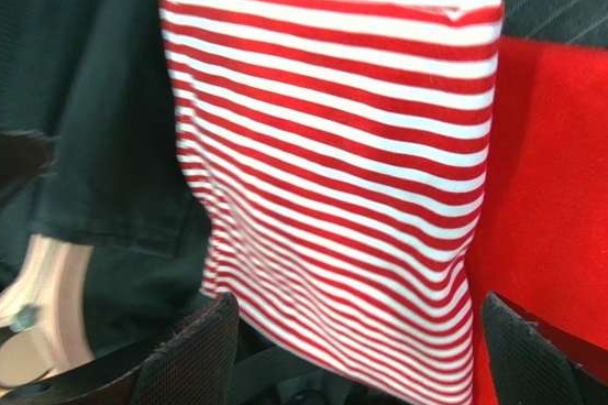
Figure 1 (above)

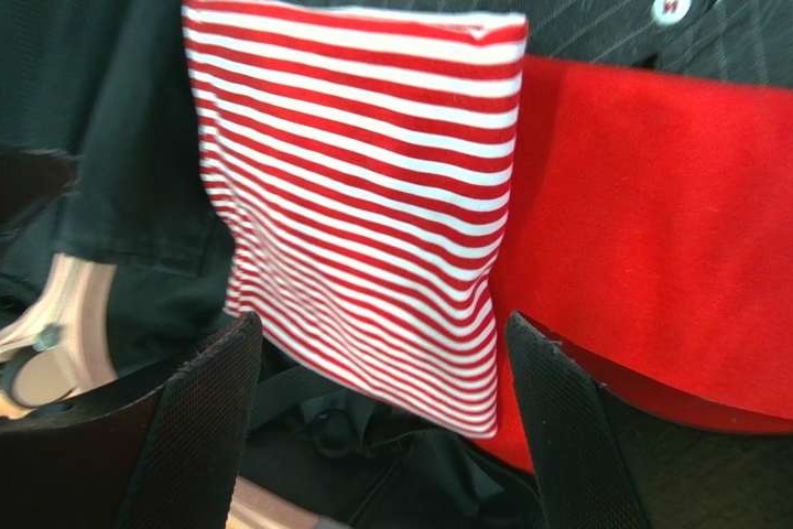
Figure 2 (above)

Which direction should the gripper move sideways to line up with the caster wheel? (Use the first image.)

left

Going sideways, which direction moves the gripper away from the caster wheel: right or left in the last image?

right

